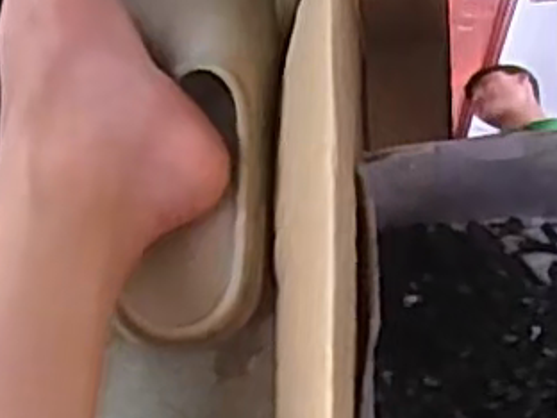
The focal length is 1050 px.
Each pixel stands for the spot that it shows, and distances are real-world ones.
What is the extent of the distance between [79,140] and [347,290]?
158 mm

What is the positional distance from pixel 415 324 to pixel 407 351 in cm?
1.7

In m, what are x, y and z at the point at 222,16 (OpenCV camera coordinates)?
(-0.031, -0.108, 0.595)

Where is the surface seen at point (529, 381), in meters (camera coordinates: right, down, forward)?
(0.130, 0.089, 0.538)

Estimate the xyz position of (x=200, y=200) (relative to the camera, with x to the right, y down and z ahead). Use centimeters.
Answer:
(-4.0, -0.5, 57.4)

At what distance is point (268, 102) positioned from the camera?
597 millimetres

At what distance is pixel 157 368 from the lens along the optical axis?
59.0cm

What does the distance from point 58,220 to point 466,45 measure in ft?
0.752

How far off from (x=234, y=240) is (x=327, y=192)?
0.114 meters

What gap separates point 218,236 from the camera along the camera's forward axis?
0.589 meters

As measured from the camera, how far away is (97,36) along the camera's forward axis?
1.787 ft

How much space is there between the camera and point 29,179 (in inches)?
20.45

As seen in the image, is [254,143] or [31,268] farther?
[254,143]

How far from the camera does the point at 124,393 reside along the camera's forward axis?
1.922 feet

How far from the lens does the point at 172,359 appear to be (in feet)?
1.943

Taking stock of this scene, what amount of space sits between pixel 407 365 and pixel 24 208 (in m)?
0.205

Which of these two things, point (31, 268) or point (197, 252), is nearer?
point (31, 268)

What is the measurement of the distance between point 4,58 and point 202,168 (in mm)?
113

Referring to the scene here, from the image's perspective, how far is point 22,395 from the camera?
47.8 cm

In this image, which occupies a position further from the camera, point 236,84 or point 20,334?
point 236,84

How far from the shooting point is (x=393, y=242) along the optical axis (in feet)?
1.942
